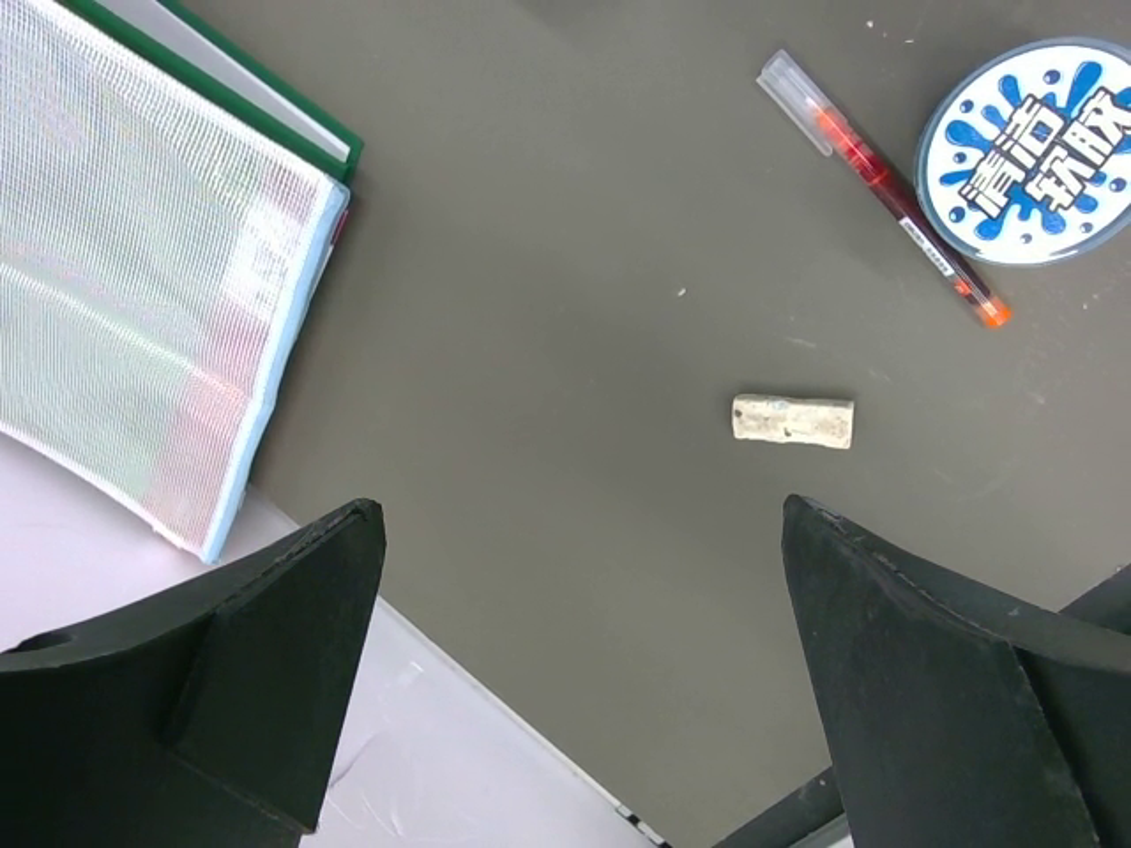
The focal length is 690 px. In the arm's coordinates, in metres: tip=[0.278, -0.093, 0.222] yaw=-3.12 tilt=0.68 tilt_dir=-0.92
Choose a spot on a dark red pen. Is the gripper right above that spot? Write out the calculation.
Dark red pen: pixel (882, 175)
Spot straight below the gripper: (773, 333)
Offset right in the image: about 0.039 m
Offset up in the image: about 0.068 m
Image right, in the arm's axes = (cos(yaw), sin(yaw)) = (cos(-3.12), sin(-3.12)) = (-1.000, -0.022)
Image up, in the arm's axes = (-sin(yaw), cos(yaw)) = (0.022, -1.000)
Move = offset right * image right + offset up * image up = 0.039 * (-1.000, -0.022) + 0.068 * (0.022, -1.000) = (-0.038, -0.069) m
Target = tip + move = (0.278, -0.093) + (-0.038, -0.069) = (0.240, -0.162) m
Distance to move = sqrt((-0.038)^2 + (-0.069)^2) = 0.079 m
Lined up (within 0.02 m)? 0.079 >= 0.02, so no
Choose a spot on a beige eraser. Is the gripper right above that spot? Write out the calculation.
Beige eraser: pixel (796, 423)
Spot straight below the gripper: (773, 333)
Offset right in the image: about 0.015 m
Offset up in the image: about -0.039 m
Image right, in the arm's axes = (cos(yaw), sin(yaw)) = (cos(-3.12), sin(-3.12)) = (-1.000, -0.022)
Image up, in the arm's axes = (-sin(yaw), cos(yaw)) = (0.022, -1.000)
Move = offset right * image right + offset up * image up = 0.015 * (-1.000, -0.022) + (-0.039) * (0.022, -1.000) = (-0.016, 0.039) m
Target = tip + move = (0.278, -0.093) + (-0.016, 0.039) = (0.262, -0.054) m
Distance to move = sqrt((-0.016)^2 + 0.039^2) = 0.042 m
Lined up (within 0.02 m)? 0.042 >= 0.02, so no
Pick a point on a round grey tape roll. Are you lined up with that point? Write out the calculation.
Round grey tape roll: pixel (1038, 151)
Spot straight below the gripper: (773, 333)
Offset right in the image: about 0.086 m
Offset up in the image: about 0.074 m
Image right, in the arm's axes = (cos(yaw), sin(yaw)) = (cos(-3.12), sin(-3.12)) = (-1.000, -0.022)
Image up, in the arm's axes = (-sin(yaw), cos(yaw)) = (0.022, -1.000)
Move = offset right * image right + offset up * image up = 0.086 * (-1.000, -0.022) + 0.074 * (0.022, -1.000) = (-0.084, -0.076) m
Target = tip + move = (0.278, -0.093) + (-0.084, -0.076) = (0.194, -0.169) m
Distance to move = sqrt((-0.084)^2 + (-0.076)^2) = 0.113 m
Lined up (within 0.02 m)? 0.113 >= 0.02, so no
